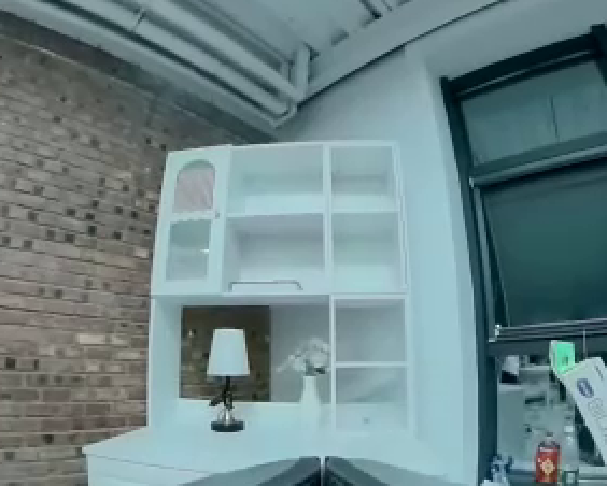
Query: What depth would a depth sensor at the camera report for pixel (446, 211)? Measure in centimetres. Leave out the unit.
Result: 131
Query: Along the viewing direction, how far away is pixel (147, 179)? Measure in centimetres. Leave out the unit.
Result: 157
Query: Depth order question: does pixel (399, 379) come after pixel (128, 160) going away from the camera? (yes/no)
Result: No
